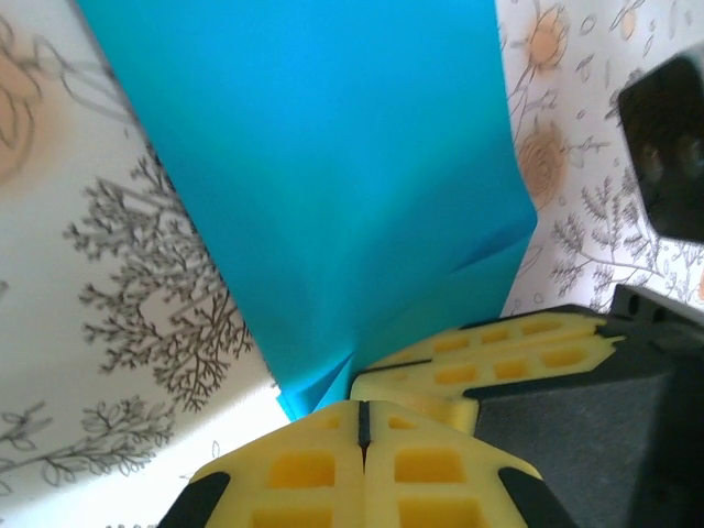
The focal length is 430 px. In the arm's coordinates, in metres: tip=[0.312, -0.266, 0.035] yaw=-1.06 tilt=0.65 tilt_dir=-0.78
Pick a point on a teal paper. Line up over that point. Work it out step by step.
Teal paper: at (331, 136)
Spot straight below the gripper: (319, 384)
Offset right in the image ≈ 0.005 m
Offset up in the image ≈ 0.060 m
Image right, in the arm's axes = (cos(yaw), sin(yaw)) = (cos(-1.06), sin(-1.06)) = (0.489, -0.872)
Image up, in the arm's axes = (-sin(yaw), cos(yaw)) = (0.872, 0.489)
Move = offset right * image right + offset up * image up = 0.005 * (0.489, -0.872) + 0.060 * (0.872, 0.489) = (0.055, 0.025) m
Goal = tip + move = (0.312, -0.266) + (0.055, 0.025) = (0.367, -0.241) m
Distance to move = sqrt(0.055^2 + 0.025^2) = 0.060 m
Lined up to begin with (within 0.02 m)? 0.060 >= 0.02, so no
